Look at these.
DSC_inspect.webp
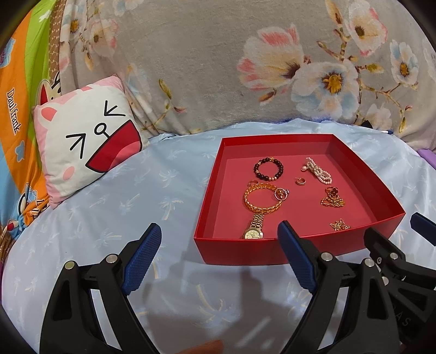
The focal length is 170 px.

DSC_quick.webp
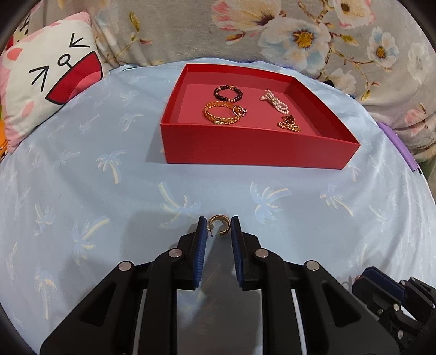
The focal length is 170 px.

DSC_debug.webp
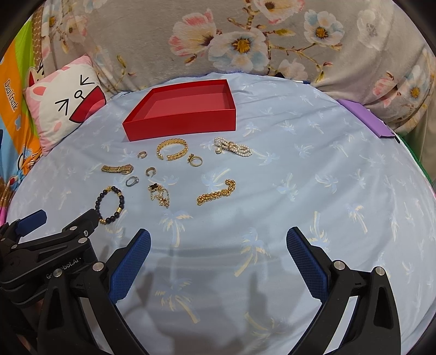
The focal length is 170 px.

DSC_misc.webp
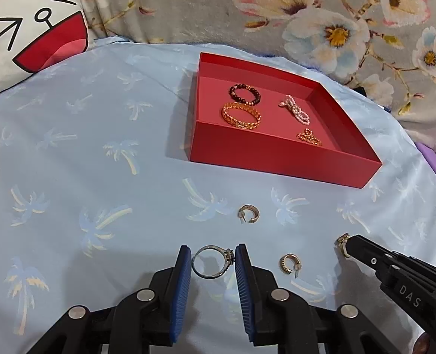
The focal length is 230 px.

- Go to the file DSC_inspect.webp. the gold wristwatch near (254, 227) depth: 17.7 centimetres
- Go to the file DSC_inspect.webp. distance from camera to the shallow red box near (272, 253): 13.5 centimetres
